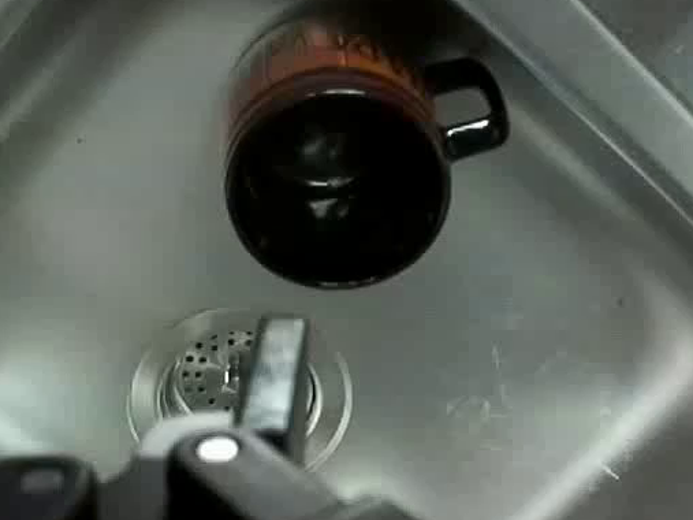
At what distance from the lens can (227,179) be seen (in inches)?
15.53

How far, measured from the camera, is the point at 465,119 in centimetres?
47.7

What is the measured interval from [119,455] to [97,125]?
0.191 meters

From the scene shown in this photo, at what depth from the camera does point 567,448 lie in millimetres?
599

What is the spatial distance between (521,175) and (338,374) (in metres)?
0.149

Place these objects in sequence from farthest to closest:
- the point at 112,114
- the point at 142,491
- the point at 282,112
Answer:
the point at 112,114 > the point at 282,112 > the point at 142,491

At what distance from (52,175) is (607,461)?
36.1 centimetres

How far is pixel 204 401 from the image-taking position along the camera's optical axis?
0.557 m

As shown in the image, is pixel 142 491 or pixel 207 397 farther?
pixel 207 397

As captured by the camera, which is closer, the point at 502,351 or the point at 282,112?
the point at 282,112

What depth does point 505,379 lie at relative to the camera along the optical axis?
1.884 feet

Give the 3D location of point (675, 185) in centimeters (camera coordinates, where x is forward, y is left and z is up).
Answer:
(39.5, -13.1, 2.9)

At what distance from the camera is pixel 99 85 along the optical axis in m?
0.472

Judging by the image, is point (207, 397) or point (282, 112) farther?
point (207, 397)

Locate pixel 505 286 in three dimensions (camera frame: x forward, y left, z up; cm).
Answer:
(55.0, -8.8, -1.5)

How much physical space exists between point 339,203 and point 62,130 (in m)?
0.145

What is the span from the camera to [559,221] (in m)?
0.538

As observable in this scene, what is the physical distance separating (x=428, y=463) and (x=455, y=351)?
0.249 ft

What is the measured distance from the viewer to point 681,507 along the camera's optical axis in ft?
1.877

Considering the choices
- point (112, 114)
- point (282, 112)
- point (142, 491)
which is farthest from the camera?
point (112, 114)

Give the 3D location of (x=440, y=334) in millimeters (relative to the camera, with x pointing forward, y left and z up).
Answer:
(558, -53, -42)

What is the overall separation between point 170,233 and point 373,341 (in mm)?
127

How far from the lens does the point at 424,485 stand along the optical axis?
59.7cm
